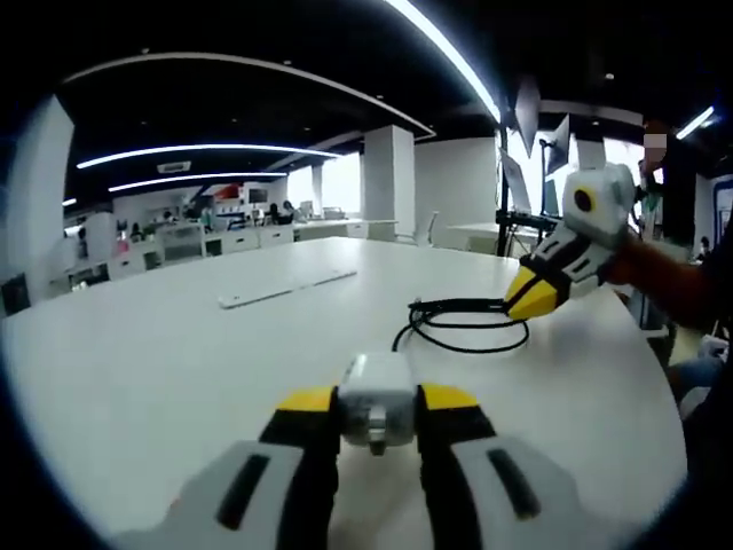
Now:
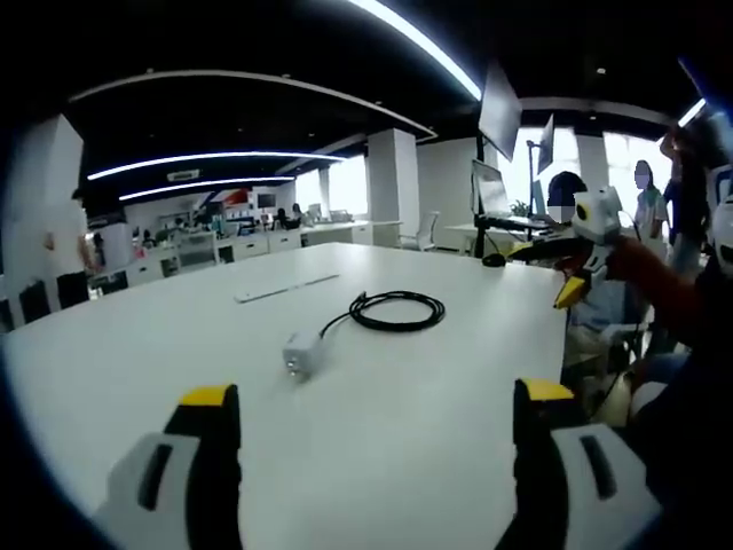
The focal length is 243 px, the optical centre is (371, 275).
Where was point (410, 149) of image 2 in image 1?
[408, 147]
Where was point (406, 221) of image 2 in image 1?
[401, 220]
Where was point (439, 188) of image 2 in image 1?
[435, 188]
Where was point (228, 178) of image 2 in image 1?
[220, 171]
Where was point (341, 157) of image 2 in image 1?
[336, 154]
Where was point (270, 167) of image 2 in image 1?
[263, 162]
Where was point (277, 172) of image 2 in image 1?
[270, 167]
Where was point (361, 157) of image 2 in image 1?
[356, 155]
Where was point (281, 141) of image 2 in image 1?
[275, 135]
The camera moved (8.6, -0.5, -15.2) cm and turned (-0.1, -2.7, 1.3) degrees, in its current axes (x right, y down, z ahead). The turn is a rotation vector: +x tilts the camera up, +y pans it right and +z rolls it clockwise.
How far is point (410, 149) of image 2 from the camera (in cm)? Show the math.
Same point in image 1: (408, 147)
Lens distortion: too large to triangulate
Depth by eye ≈ 444.6 cm
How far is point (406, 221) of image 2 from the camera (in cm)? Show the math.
Same point in image 1: (401, 220)
Lens distortion: small
Corrected for the turn = (401, 220) rotated by (0.1, 2.7, -1.3) degrees = (411, 218)
Shift in x = 411 - 406 = 5 px, too small to triangulate
Depth by eye ≈ 461.7 cm
